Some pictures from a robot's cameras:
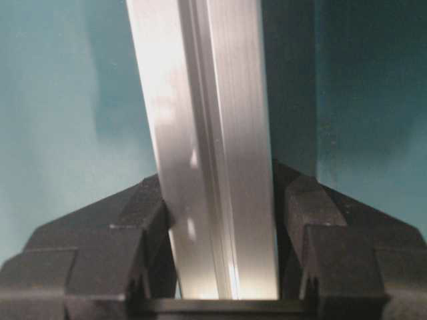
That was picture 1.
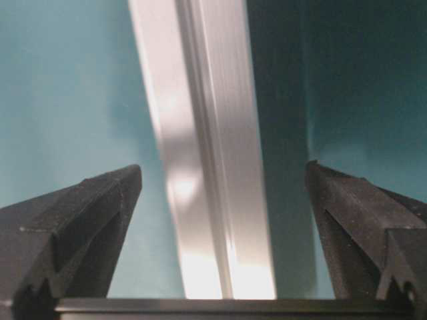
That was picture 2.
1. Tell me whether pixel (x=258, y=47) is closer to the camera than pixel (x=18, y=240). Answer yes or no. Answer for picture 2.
no
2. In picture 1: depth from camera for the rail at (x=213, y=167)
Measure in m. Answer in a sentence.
From the lens, the rail at (x=213, y=167) is about 0.113 m away.
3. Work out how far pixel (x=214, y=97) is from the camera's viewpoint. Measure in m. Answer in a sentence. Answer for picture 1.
The depth of pixel (x=214, y=97) is 0.104 m.
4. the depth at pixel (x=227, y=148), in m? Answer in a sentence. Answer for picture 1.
Pixel (x=227, y=148) sits 0.108 m from the camera.
